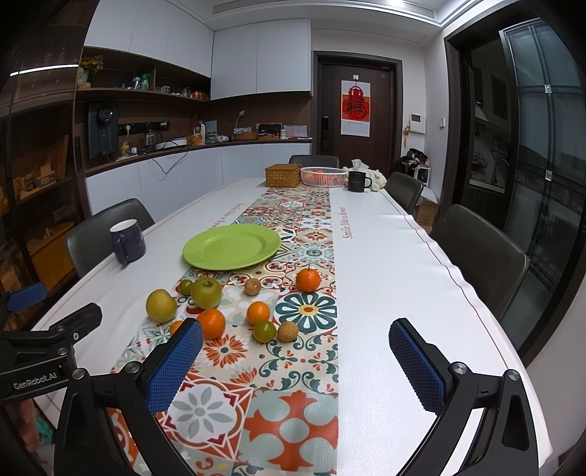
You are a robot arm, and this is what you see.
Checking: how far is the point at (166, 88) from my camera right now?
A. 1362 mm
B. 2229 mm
A
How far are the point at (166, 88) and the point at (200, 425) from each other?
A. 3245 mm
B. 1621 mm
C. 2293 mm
C
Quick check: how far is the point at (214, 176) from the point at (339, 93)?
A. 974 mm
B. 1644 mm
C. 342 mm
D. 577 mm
B
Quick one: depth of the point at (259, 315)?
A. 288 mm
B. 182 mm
A
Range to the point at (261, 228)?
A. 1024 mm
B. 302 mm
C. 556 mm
C
